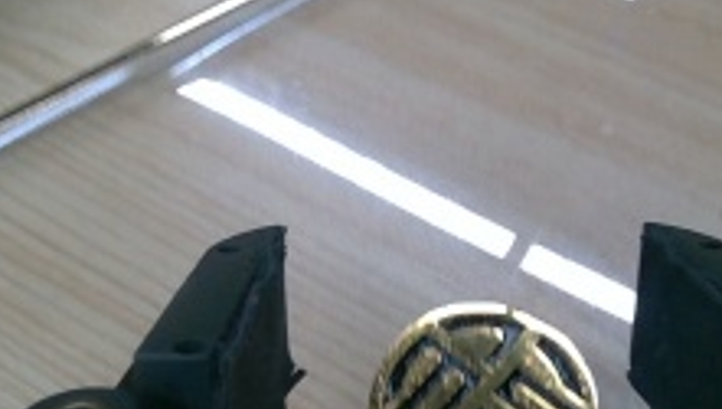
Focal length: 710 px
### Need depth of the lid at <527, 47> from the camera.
approx. 16.9 centimeters

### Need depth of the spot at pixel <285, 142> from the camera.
approx. 16.6 centimeters

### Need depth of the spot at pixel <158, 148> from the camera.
approx. 17.1 centimeters

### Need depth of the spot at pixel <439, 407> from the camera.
approx. 10.0 centimeters

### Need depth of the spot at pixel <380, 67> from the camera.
approx. 17.3 centimeters

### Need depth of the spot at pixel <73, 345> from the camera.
approx. 14.8 centimeters

